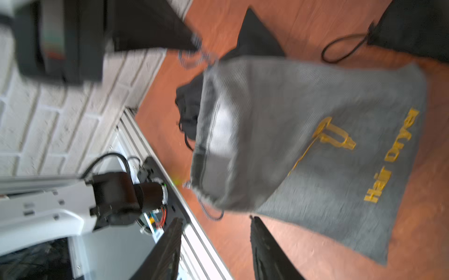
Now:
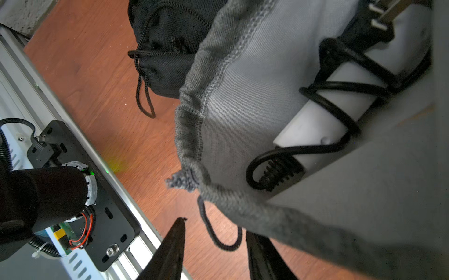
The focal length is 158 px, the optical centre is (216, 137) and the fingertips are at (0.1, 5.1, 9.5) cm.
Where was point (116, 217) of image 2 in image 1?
[177, 211]
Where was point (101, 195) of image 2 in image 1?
[169, 198]
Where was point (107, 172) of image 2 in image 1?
[172, 184]
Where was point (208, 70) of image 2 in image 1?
[203, 134]
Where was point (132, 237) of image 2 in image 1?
[185, 224]
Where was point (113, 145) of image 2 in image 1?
[175, 168]
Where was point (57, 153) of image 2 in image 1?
[149, 174]
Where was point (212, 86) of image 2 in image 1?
[208, 139]
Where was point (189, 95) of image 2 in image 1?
[197, 146]
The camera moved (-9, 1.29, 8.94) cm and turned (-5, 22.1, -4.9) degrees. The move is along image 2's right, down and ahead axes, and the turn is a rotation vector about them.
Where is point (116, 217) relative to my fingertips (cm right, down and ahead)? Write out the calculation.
Match in image 1: (177, 211)
Lens distortion: small
With the camera's turn undone = (177, 211) rotated by (5, -22.1, 4.9) degrees = (97, 201)
Disparity in x = 97 − 116 = -19 px
Pixels from centre = 97 − 216 = -119 px
Depth = (focal length × move right − pixels from centre × move ahead) / disparity = (158 × (-9) − (-119) × 8.94) / (-19) = (-1422 − (-1063.86)) / (-19) = -358.14 / (-19) = 18.8 cm
Right of the camera ≈ -12.0 cm
Down from the camera ≈ 9.0 cm
From the fingertips = (right, down, depth) − fingertips = (-12.0, 9.0, 18.8) − (0.1, 5.1, 9.5) = (-12.1, 3.9, 9.3) cm
Would closing now pinch that exact spot? no
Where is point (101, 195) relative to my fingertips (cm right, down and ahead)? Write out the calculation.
Match in image 1: (169, 198)
Lens distortion: small
With the camera's turn undone = (169, 198) rotated by (5, -22.1, 4.9) degrees = (87, 187)
Disparity in x = 87 − 101 = -14 px
Pixels from centre = 87 − 216 = -129 px
Depth = (focal length × move right − pixels from centre × move ahead) / disparity = (158 × (-9) − (-129) × 8.94) / (-14) = (-1422 − (-1153.26)) / (-14) = -268.74 / (-14) = 19.2 cm
Right of the camera ≈ -14.0 cm
Down from the camera ≈ 6.6 cm
From the fingertips = (right, down, depth) − fingertips = (-14.0, 6.6, 19.2) − (0.1, 5.1, 9.5) = (-14.1, 1.5, 9.7) cm
Would closing now pinch that exact spot? no
